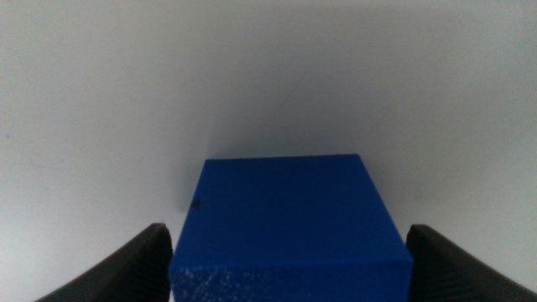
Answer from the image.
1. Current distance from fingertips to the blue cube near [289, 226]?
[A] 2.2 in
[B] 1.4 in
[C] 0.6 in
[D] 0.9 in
[B]
